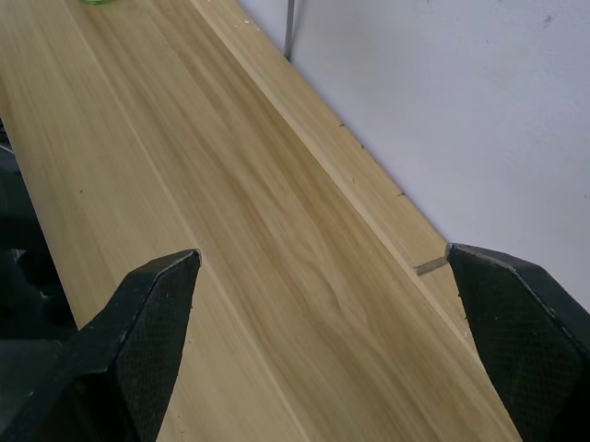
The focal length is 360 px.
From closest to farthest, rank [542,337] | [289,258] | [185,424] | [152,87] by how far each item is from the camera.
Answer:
[542,337]
[185,424]
[289,258]
[152,87]

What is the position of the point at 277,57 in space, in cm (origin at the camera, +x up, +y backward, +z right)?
(19.6, -42.8, -2.2)

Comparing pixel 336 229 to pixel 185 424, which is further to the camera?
pixel 336 229

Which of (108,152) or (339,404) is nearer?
(339,404)

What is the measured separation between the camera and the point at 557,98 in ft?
0.665

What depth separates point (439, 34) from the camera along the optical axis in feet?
0.820

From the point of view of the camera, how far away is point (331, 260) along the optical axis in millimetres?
308

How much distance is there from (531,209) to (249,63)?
326mm

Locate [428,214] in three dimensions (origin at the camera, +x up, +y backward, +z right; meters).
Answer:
(0.007, -0.336, 0.124)

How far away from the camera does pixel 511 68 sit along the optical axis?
0.217 meters

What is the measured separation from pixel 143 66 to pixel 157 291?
39.0 cm

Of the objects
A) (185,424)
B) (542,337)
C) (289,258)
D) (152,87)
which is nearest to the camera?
(542,337)

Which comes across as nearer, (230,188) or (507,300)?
(507,300)

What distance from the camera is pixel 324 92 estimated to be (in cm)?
40.1

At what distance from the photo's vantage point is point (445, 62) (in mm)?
255

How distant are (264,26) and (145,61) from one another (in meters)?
0.156

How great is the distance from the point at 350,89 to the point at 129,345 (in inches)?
13.63

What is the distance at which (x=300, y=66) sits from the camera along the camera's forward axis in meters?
0.421

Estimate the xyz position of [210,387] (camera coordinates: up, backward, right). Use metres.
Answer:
(-0.116, -0.252, -0.059)

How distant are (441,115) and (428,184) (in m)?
0.066

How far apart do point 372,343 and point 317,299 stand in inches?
2.12

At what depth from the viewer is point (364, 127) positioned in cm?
36.4

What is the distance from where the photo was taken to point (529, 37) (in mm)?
202
